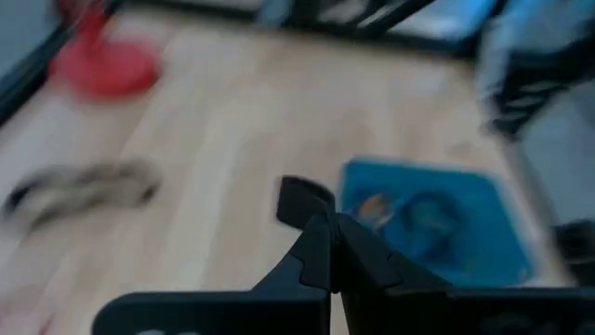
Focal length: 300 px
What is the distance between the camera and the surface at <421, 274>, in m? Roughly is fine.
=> ~0.06 m
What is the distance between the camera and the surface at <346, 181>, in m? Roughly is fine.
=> ~0.34 m
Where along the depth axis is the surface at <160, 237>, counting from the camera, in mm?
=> ~320 mm
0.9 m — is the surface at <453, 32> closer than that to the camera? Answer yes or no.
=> yes
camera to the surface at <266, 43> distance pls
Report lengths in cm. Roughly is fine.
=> ~58 cm
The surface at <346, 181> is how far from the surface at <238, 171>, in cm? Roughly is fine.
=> ~14 cm
